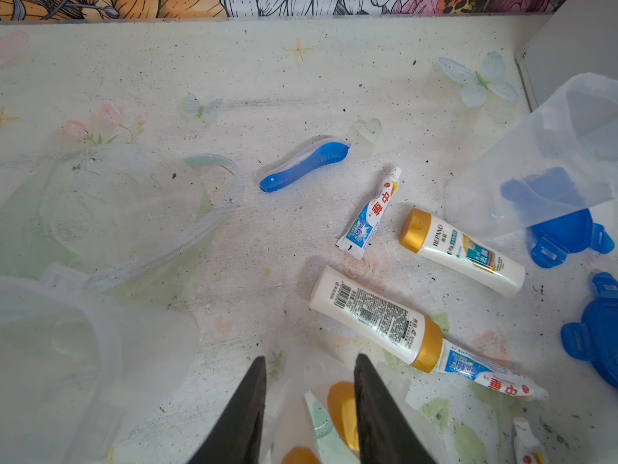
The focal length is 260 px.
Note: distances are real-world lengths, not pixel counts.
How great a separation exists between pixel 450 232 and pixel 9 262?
15.63 inches

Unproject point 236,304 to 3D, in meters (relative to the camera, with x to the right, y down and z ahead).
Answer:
(-0.065, 0.060, 0.236)

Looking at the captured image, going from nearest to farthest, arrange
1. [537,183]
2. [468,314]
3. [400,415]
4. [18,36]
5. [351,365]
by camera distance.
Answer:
[400,415] < [537,183] < [351,365] < [468,314] < [18,36]

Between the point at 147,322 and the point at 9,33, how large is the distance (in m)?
0.357

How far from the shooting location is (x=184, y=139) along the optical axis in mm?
278

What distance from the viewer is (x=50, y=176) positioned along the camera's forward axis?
0.832 ft

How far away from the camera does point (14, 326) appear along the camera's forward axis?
216 millimetres

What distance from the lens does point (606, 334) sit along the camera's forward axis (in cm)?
25.3

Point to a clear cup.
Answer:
(292,386)

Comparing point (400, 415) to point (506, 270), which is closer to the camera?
point (400, 415)

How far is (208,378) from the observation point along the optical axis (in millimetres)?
219

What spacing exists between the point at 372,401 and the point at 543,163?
19.6cm

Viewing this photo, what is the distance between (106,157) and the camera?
0.868ft

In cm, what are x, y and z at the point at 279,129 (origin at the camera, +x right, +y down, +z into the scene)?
(-3.3, -10.9, 29.2)

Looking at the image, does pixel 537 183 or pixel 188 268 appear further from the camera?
pixel 188 268

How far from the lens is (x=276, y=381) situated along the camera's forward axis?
0.731 ft

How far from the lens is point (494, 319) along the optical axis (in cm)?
25.5

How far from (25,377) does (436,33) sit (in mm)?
567
